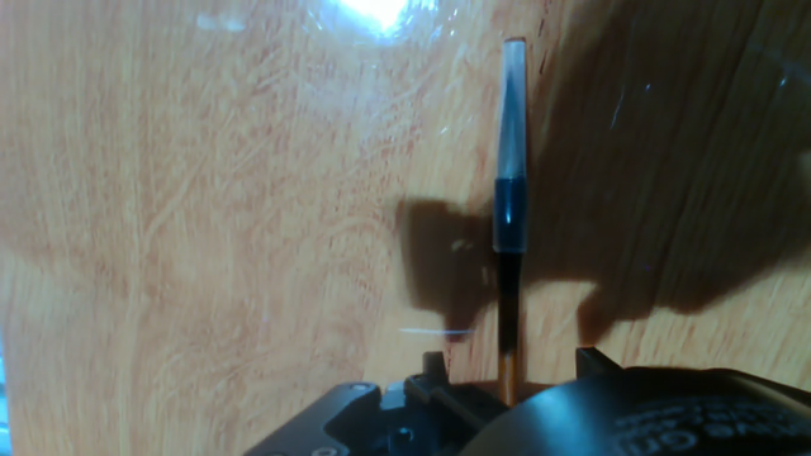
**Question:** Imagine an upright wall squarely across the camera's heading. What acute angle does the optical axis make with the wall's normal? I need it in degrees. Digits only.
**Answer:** 64

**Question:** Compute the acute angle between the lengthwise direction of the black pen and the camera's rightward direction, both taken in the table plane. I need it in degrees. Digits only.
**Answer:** 86

